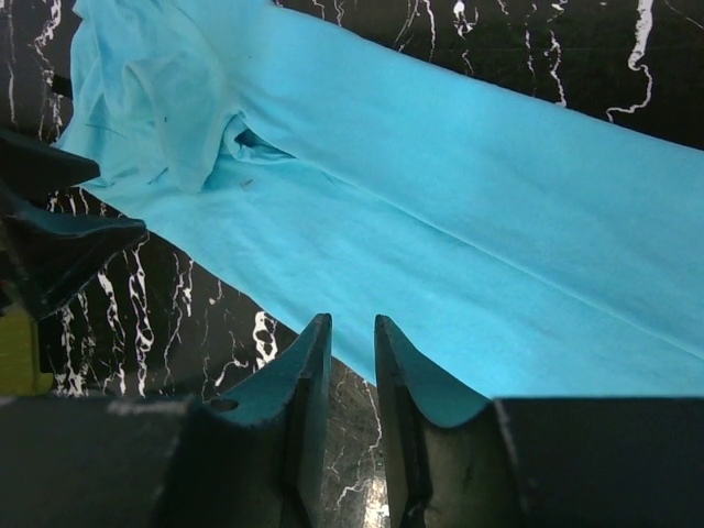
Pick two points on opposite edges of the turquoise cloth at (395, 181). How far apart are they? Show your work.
True size ~ 19.7 cm
Edge pixels: (336, 354), (435, 67)
Apparent size = sqrt((435 - 336)**2 + (354 - 67)**2) = 304 px
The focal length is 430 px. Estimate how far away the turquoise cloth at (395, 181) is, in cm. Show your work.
Distance from the camera = focal length * true size / apparent size = 430 * 19.7 / 304 = 27.9 cm
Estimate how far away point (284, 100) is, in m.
0.302
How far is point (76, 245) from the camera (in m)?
0.243
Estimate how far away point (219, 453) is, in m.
0.036
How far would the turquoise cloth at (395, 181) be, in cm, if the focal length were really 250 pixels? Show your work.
Distance from the camera = focal length * true size / apparent size = 250 * 19.7 / 304 = 16.2 cm
